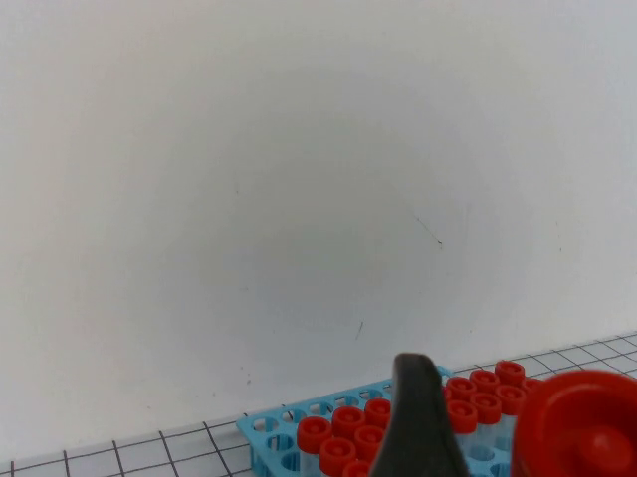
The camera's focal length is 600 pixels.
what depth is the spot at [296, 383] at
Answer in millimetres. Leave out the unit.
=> 728
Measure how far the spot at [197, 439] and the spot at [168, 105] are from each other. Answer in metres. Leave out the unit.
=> 0.373
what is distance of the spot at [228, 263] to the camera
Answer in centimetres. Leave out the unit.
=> 64.7
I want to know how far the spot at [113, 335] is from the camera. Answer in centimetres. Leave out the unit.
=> 62.0
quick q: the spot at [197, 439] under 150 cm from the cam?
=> Yes.
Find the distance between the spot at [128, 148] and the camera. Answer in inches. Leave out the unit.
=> 22.6
